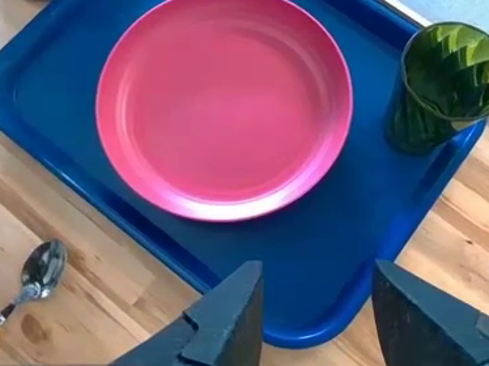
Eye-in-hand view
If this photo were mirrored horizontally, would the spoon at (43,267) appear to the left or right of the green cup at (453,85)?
right

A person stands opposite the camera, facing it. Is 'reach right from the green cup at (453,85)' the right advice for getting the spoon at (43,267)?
yes

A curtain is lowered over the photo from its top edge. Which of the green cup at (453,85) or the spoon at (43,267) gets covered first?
the green cup

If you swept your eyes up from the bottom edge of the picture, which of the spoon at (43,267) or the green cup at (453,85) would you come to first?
the spoon

